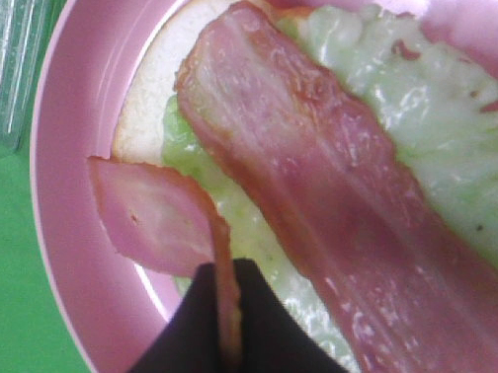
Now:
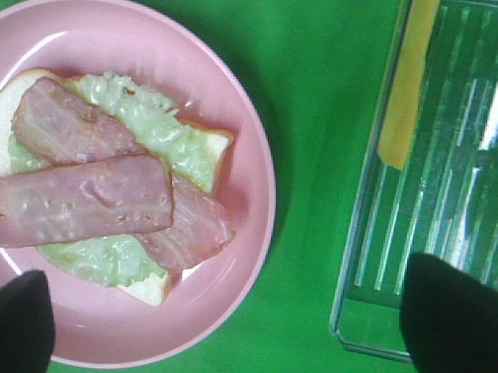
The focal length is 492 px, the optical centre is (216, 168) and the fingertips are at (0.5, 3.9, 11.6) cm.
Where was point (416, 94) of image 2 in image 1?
out of view
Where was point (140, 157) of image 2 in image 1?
[391, 201]
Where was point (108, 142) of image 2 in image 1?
[335, 146]
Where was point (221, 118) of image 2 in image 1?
out of view
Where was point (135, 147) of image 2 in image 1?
[392, 171]
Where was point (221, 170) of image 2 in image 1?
out of view
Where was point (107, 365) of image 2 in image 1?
out of view
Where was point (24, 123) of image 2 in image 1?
[195, 81]
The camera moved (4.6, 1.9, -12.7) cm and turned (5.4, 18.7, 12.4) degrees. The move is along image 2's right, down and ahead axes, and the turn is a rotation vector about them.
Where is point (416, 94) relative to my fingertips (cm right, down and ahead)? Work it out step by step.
Same point in image 1: out of view, so can't triangulate
Estimated depth ~ 20.5 cm
Right of the camera = (x - centre x) * depth / focal length = (416 - 216) * 20.5 / 492 = 8.3 cm
Down from the camera = (y - centre y) * depth / focal length = (94 - 168) * 20.5 / 492 = -3.1 cm
Offset = (right, down, depth) - fingertips = (8.3, -3.1, 20.5) - (0.5, 3.9, 11.6) = (7.8, -7.0, 8.9) cm
Between the fingers? no
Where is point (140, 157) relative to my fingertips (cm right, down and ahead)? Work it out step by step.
Same point in image 1: (391, 201)
Lens distortion: small
Without the rotation = (391, 201) rotated by (-5.4, -18.7, -12.4) degrees = (233, 225)
Shift in x = 233 - 140 = 93 px
Pixels from centre = 233 - 216 = 17 px
Depth = (focal length * move right - pixels from centre * move ahead) / shift = (492 * 4.6 - 17 * (-12.7)) / 93 = (2263.2 - (-215.9)) / 93 = 2479.1 / 93 = 26.7 cm
Right of the camera = (x - centre x) * depth / focal length = (140 - 216) * 26.7 / 492 = -4.1 cm
Down from the camera = (y - centre y) * depth / focal length = (157 - 168) * 26.7 / 492 = -0.6 cm
Offset = (right, down, depth) - fingertips = (-4.1, -0.6, 26.7) - (0.5, 3.9, 11.6) = (-4.6, -4.5, 15.1) cm
Between the fingers? no
